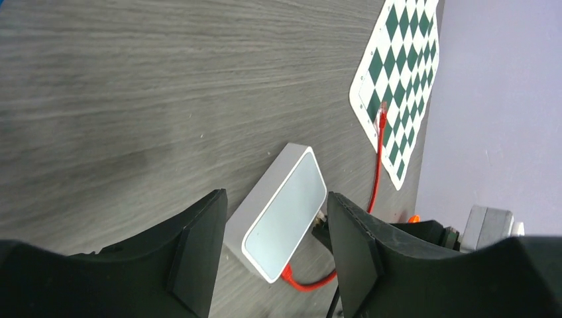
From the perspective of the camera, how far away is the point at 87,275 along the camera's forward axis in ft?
0.15

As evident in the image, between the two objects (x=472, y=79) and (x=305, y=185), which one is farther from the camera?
(x=472, y=79)

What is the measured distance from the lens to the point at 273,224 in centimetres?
22.4

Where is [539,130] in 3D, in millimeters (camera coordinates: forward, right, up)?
(595, 544, 62)

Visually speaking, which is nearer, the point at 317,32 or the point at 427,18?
the point at 317,32

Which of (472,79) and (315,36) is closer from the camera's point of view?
(315,36)

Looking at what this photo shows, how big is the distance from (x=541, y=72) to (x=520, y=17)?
0.12m

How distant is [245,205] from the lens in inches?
8.69

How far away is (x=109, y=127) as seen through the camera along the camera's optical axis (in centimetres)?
14.0

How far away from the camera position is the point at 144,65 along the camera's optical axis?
0.482ft

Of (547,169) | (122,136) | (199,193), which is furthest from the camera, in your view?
(547,169)

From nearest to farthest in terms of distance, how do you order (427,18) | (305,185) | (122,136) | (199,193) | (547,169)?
1. (122,136)
2. (199,193)
3. (305,185)
4. (427,18)
5. (547,169)

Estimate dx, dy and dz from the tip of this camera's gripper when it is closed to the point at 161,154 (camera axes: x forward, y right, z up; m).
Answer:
(0.015, -0.066, 0.021)

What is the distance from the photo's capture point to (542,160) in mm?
605

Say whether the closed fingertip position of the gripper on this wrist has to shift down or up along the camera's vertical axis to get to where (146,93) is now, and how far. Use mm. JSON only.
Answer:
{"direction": "up", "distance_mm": 54}

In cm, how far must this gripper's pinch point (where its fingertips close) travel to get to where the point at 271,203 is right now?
7.0

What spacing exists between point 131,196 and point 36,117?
56 mm

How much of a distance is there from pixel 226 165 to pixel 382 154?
0.33 meters

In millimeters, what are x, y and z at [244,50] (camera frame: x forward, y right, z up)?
(198, -26, 76)

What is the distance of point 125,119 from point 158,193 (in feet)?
0.15

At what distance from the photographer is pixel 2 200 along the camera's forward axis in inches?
4.48

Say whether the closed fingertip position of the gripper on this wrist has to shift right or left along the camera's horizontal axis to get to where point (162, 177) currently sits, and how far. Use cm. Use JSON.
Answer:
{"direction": "left", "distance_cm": 6.6}

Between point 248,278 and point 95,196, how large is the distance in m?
0.15

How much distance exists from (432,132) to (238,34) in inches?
26.51

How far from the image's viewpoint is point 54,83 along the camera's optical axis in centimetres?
11.9

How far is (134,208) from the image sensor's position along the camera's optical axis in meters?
0.16

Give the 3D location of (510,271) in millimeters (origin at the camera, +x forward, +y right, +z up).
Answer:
(35, 28, -14)
